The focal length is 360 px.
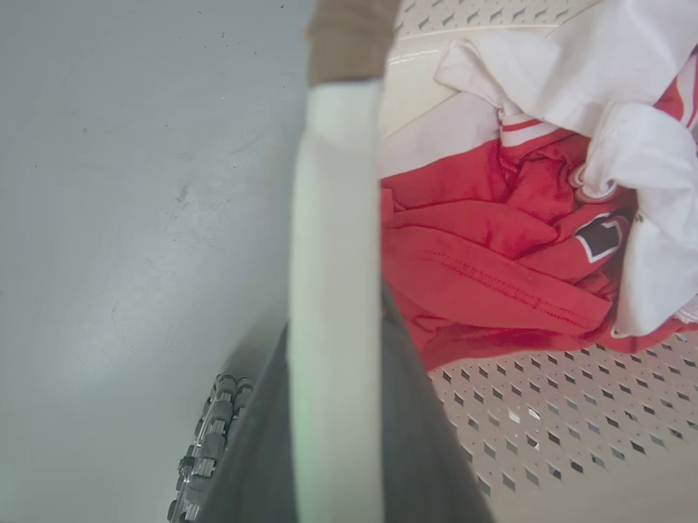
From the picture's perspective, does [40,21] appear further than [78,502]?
No

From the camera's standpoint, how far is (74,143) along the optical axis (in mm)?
385

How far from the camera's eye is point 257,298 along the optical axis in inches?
18.55

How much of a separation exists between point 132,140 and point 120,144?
0.01 meters

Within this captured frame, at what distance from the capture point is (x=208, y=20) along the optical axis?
1.206 feet

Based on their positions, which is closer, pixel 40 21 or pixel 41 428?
pixel 40 21

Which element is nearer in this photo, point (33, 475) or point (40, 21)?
point (40, 21)

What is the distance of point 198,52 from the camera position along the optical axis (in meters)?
0.38

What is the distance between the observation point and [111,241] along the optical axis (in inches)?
16.43

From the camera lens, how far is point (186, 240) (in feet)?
1.43

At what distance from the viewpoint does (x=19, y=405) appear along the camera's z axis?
0.45 m

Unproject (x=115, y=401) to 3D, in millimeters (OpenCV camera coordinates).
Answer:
(-306, 184, 467)

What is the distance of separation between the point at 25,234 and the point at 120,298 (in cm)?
12.8

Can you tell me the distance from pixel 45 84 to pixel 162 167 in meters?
0.14

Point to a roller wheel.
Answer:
[210, 436]

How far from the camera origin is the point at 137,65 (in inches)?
14.58

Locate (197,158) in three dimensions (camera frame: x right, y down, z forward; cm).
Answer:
(-17.5, -11.9, 40.7)

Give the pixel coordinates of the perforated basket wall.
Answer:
[619,436]

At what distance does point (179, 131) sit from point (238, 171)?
76 millimetres
